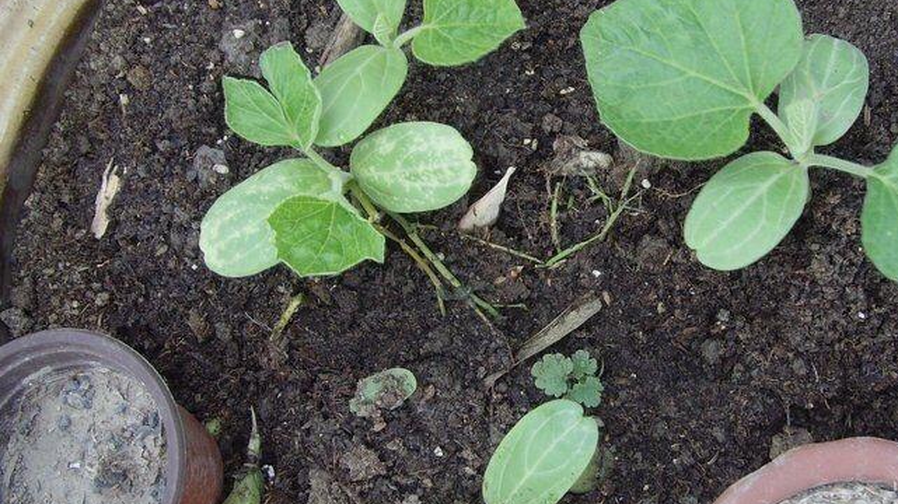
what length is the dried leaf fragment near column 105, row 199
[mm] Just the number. 28
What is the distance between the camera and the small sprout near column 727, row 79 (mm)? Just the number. 361
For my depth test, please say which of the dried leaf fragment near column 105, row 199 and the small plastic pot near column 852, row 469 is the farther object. dried leaf fragment
